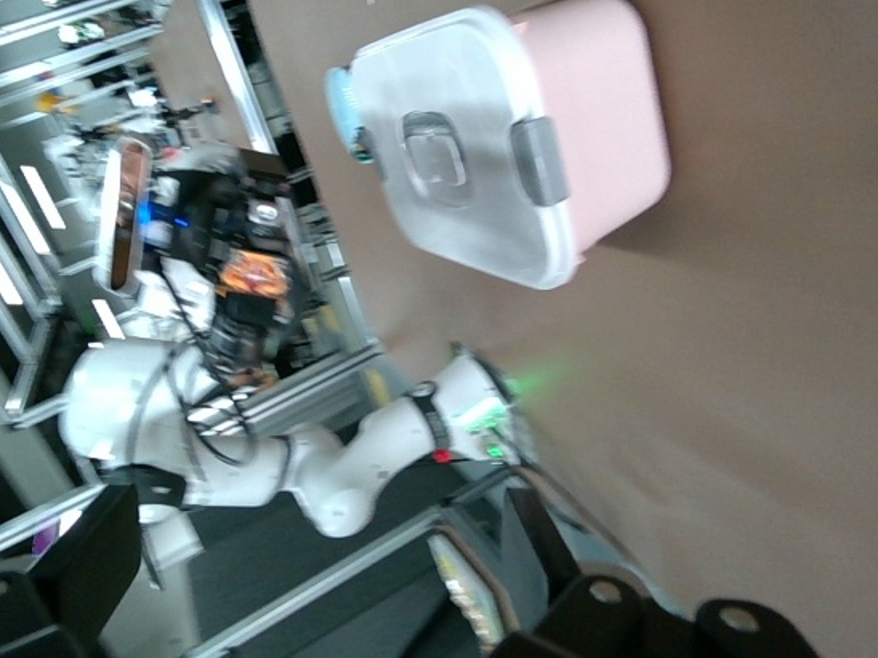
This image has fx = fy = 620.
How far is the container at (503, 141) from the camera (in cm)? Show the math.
True size ≈ 23.0 cm
Edges: (477, 6), (527, 286)
Size in pixels = √((527 − 477)² + (286 − 6)²) = 284 px
Depth = focal length × true size ÷ size in pixels = 620 × 23.0 ÷ 284 = 50.2 cm
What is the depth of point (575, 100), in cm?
46.3
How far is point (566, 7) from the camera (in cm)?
48.0
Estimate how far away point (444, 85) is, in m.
0.522
